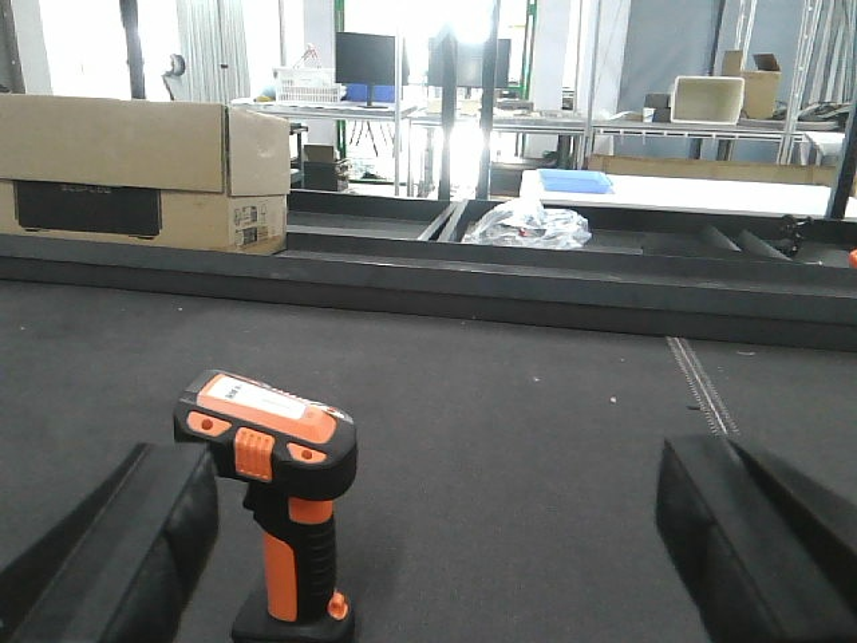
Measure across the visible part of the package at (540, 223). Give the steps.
True span ≈ 27.3 cm
Edges: (480, 220), (587, 227)
Span in the image = √((587 - 480)² + (227 - 220)²) = 107 px
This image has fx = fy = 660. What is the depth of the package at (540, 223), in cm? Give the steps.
Depth = focal length · true span / span in the image = 660 · 27.3 / 107 = 168.4 cm
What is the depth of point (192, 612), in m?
0.459
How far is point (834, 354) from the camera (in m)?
0.905
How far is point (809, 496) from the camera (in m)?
0.090
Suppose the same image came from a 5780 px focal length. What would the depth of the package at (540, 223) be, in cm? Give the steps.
Depth = focal length · true span / span in the image = 5780 · 27.3 / 107 = 1474.7 cm
